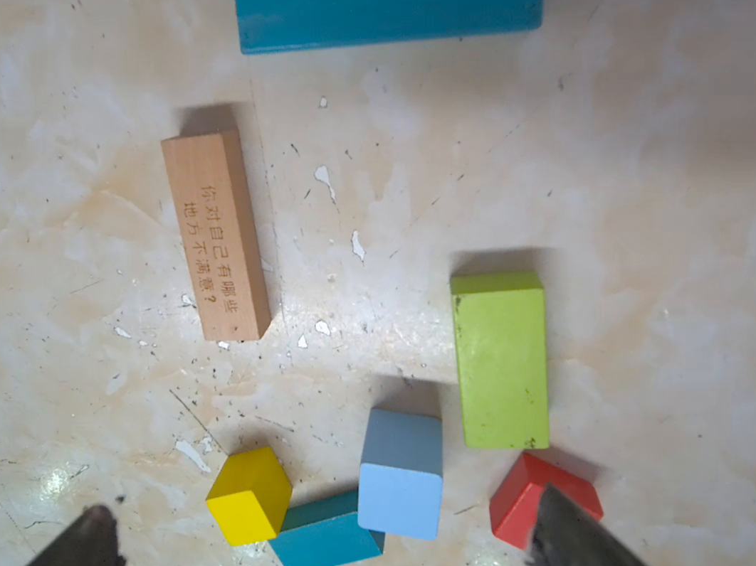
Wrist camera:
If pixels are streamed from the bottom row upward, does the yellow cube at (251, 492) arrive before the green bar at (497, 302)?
Yes.
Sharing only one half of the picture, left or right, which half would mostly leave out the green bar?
Left.
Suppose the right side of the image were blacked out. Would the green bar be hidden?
Yes.
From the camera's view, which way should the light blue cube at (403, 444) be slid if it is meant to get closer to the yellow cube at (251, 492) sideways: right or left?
Left.
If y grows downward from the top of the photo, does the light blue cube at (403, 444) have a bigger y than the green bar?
Yes.
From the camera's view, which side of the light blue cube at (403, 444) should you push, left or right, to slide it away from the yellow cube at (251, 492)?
Left.
